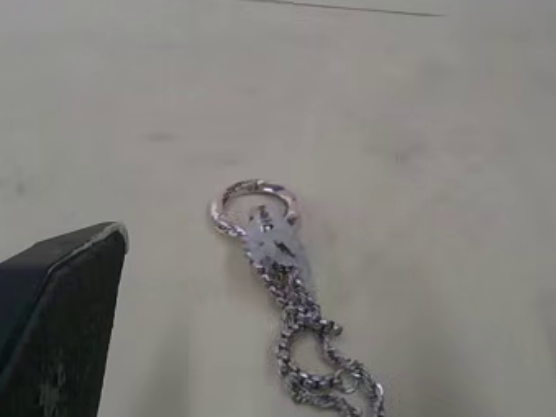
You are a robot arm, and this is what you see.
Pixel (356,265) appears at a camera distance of 143 millimeters.
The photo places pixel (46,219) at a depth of 150 millimeters.
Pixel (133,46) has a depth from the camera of 200 millimeters.
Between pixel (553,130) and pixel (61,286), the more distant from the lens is pixel (553,130).
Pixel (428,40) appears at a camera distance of 207 millimeters.
